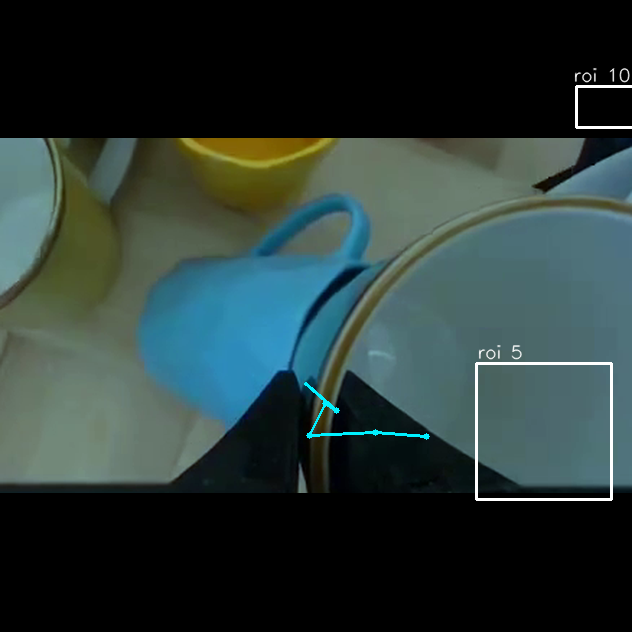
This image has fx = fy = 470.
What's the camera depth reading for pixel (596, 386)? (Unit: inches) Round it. 5 in
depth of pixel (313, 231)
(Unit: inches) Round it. 12 in
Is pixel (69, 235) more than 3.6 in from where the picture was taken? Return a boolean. true
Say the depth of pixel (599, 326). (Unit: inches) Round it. 5 in
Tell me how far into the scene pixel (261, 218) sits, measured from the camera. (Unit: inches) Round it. 11 in
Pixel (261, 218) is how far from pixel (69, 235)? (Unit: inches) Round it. 5 in
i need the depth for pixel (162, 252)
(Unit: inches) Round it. 11 in
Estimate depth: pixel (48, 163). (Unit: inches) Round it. 6 in
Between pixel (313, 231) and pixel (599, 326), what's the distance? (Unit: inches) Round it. 8 in
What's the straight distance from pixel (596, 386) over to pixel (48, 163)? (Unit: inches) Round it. 8 in
